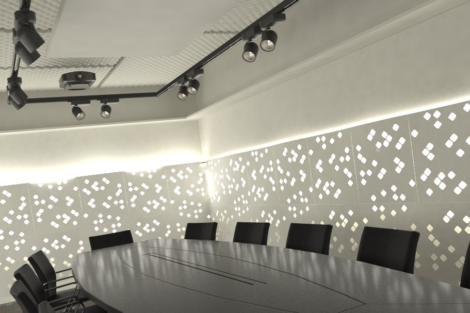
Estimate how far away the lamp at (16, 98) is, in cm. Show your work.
Endpoints: (8, 89), (22, 107)
True span ≈ 17.9 cm
Apparent span = sqrt((22 - 8)^2 + (107 - 89)^2) = 23 px
Focal length ≈ 460 px
Distance = focal length * true span / apparent span = 460 * 17.9 / 23 = 358.0 cm
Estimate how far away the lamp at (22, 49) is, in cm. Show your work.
Endpoints: (12, 29), (38, 58)
True span ≈ 20.6 cm
Apparent span = sqrt((38 - 12)^2 + (58 - 29)^2) = 39 px
Distance = focal length * true span / apparent span = 460 * 20.6 / 39 = 243.0 cm
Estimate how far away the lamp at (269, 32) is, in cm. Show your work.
Endpoints: (278, 12), (264, 50)
True span ≈ 25.0 cm
Apparent span = sqrt((278 - 264)^2 + (50 - 12)^2) = 40 px
Distance = focal length * true span / apparent span = 460 * 25.0 / 40 = 287.5 cm
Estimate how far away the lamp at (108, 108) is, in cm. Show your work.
Endpoints: (107, 98), (107, 118)
True span ≈ 19.6 cm
Apparent span = 118 - 98 = 20 px
Distance = focal length * true span / apparent span = 460 * 19.6 / 20 = 450.8 cm
